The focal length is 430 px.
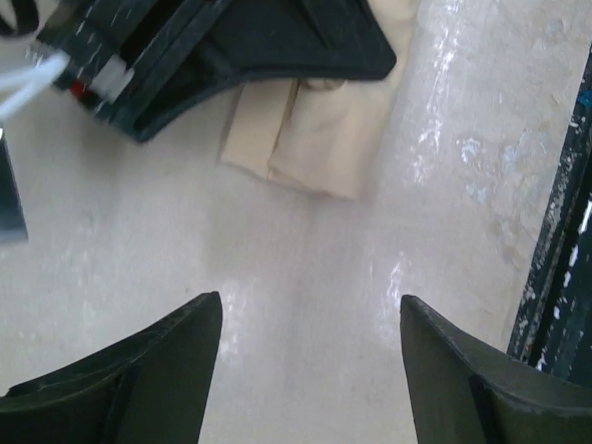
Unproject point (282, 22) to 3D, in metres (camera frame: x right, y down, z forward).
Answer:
(-0.004, -0.073, 0.160)

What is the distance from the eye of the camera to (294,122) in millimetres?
197

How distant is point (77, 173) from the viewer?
0.220m

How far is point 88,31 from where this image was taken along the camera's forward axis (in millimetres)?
110

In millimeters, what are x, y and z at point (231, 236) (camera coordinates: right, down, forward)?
(-33, 7, 227)

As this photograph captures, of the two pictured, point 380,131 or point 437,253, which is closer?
point 380,131

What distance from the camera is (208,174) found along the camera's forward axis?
0.729 feet

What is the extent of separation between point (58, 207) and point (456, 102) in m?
0.208

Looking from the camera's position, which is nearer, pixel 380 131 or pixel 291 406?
pixel 380 131

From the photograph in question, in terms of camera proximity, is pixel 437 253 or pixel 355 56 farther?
pixel 437 253

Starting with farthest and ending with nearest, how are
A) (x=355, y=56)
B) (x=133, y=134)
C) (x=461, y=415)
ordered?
1. (x=355, y=56)
2. (x=133, y=134)
3. (x=461, y=415)

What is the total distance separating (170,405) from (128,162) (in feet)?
0.487

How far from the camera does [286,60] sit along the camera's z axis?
0.538ft

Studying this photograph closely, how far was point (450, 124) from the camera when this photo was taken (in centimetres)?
22.3

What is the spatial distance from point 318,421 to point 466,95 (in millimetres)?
197

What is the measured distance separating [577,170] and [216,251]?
20.3cm

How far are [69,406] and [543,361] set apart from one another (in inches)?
10.17

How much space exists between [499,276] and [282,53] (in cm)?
16.9

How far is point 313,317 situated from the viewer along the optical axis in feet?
0.771

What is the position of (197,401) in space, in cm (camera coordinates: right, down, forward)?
(-2.7, 5.0, 12.1)

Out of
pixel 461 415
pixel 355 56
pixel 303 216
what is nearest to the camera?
pixel 461 415

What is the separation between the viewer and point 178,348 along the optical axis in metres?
0.107

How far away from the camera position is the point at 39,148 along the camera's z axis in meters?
0.217
